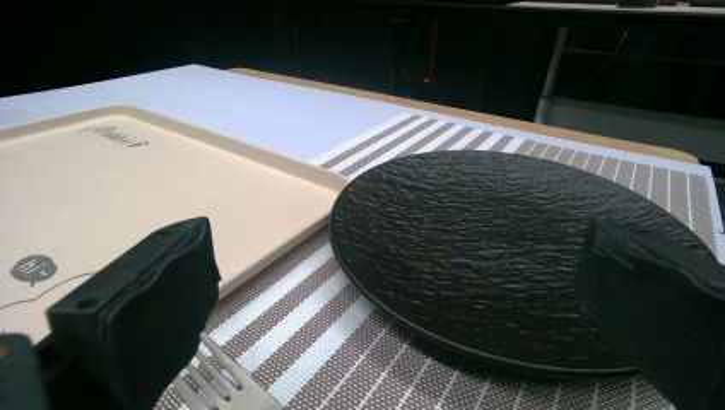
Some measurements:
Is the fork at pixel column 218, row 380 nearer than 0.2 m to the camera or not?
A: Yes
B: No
A
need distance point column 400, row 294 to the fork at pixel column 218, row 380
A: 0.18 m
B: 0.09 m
B
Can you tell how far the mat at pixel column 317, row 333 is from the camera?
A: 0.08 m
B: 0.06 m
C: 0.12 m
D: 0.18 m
D
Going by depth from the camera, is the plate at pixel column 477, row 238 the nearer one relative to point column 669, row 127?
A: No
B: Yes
B
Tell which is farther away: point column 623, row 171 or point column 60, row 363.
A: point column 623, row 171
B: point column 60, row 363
A
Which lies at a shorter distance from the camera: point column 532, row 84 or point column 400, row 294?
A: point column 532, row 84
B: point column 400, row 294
B
